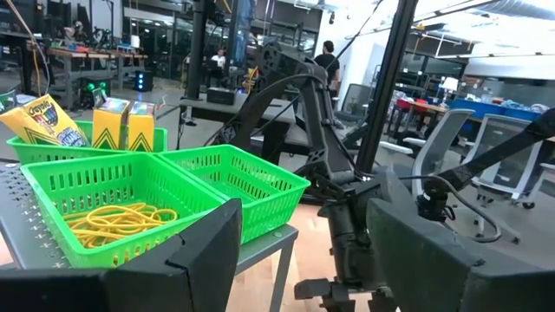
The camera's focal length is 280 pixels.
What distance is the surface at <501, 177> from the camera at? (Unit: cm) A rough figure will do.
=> The depth is 210 cm.
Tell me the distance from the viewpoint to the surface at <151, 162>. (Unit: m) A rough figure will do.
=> Around 0.31 m.
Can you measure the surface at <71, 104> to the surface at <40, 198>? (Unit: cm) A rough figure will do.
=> It comes to 476 cm.
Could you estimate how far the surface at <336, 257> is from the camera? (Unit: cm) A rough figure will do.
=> About 41 cm.
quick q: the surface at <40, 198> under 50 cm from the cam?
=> Yes.
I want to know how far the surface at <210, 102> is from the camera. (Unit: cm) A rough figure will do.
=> It's roughly 112 cm from the lens.
